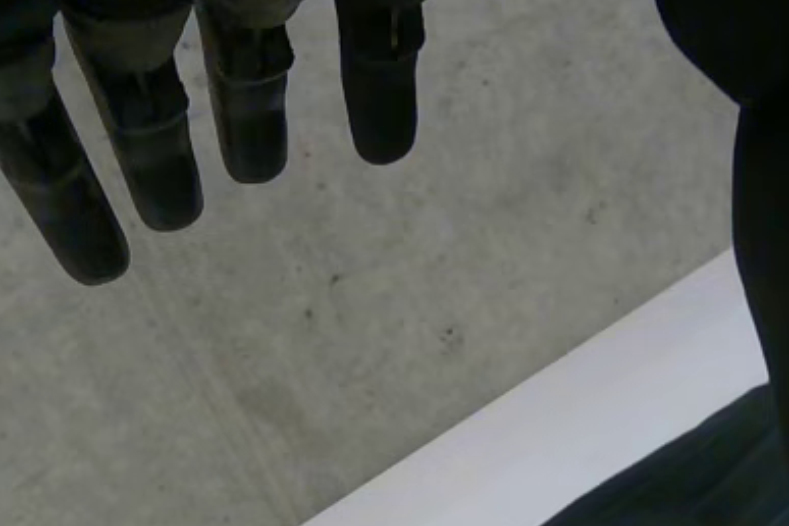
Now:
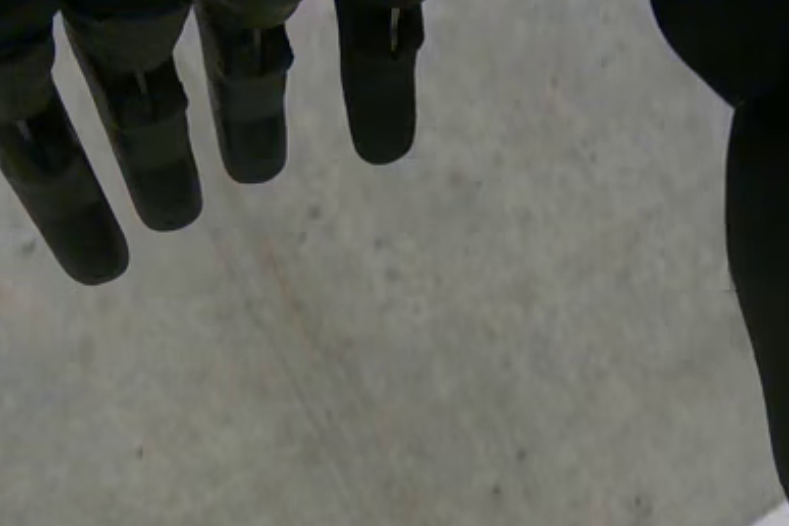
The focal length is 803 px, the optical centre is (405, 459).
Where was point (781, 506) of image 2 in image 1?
[586, 342]
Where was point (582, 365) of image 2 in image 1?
[399, 192]
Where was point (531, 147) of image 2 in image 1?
out of view
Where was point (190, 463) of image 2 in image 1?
out of view
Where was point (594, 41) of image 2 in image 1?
out of view
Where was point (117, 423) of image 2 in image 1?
out of view
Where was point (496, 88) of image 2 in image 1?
out of view
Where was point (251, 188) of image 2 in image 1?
out of view
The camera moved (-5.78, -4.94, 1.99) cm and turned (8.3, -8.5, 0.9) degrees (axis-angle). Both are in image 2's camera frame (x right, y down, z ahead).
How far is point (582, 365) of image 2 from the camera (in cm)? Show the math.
In image 1: (399, 192)
Lens distortion: small
Without the rotation = (399, 192) rotated by (-8.3, 8.5, -0.9) degrees = (514, 314)
Disparity in x = 514 - 582 = -68 px
Pixels from centre = 514 - 405 = 109 px
Depth = (focal length * move right - pixels from centre * move ahead) / disparity = (803 * (-5.78) - 109 * 1.99) / (-68) = (-4641.34 - 216.91) / (-68) = -4858.25 / (-68) = 71.4 cm
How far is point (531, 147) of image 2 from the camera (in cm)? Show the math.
In image 1: out of view, so can't triangulate
Depth ≈ 71.4 cm
